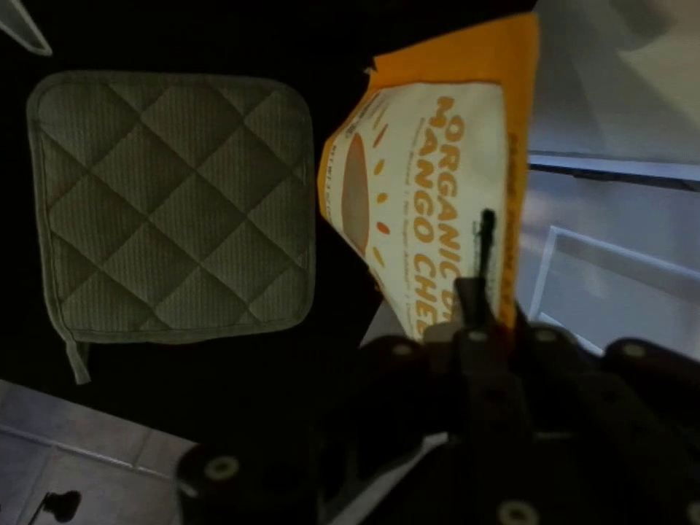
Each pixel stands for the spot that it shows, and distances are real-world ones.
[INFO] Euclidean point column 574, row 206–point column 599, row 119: 357mm
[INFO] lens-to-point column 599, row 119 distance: 716mm
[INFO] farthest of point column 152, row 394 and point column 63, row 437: point column 63, row 437
